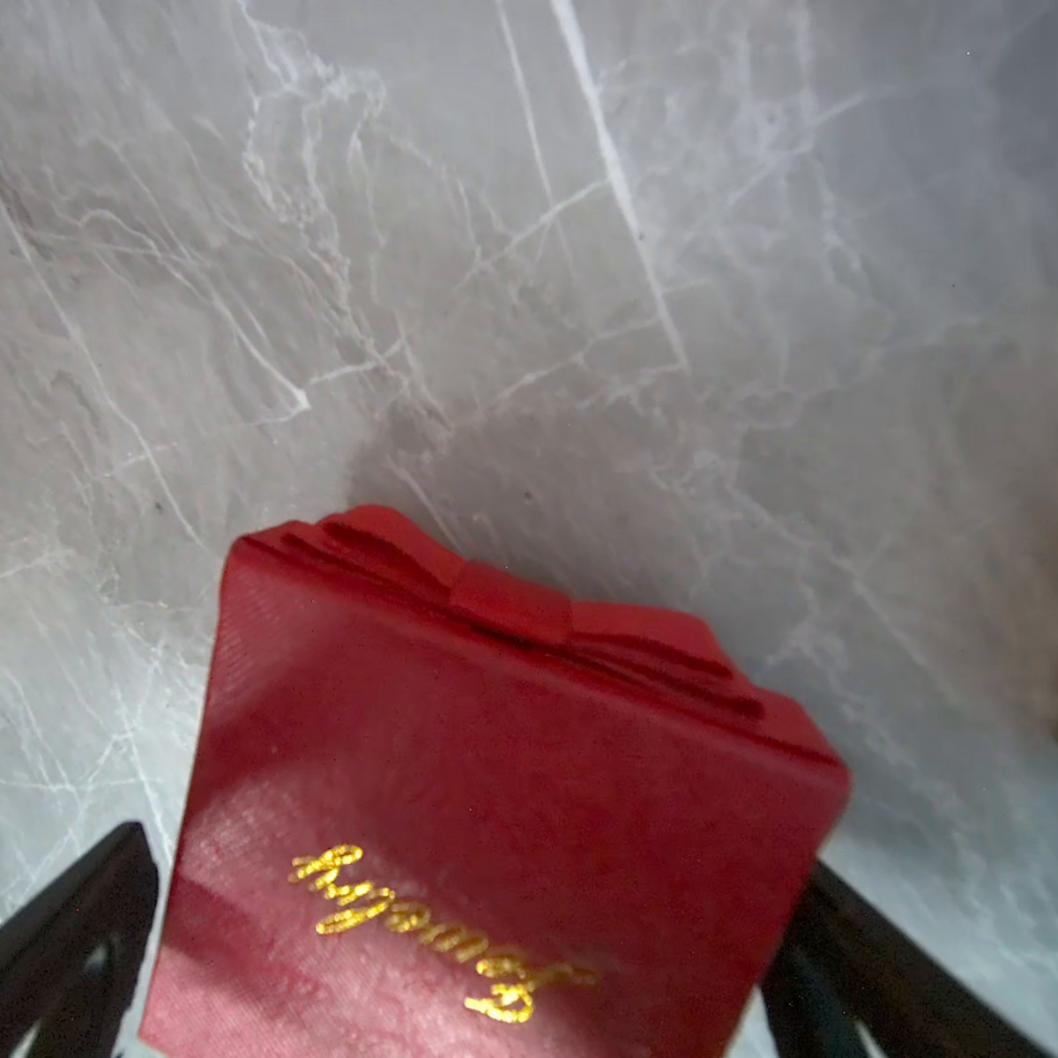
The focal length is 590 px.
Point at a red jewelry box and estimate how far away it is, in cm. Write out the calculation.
Pixel: (506, 824)
Edge pixels: (194, 767), (805, 878)
Apparent size = sqrt((805 - 194)^2 + (878 - 767)^2) = 621 px
Physical size: about 8.1 cm
Depth = focal length * physical size / apparent size = 590 * 8.1 / 621 = 7.7 cm
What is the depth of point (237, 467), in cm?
12.1
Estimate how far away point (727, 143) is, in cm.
9.5
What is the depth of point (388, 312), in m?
0.11
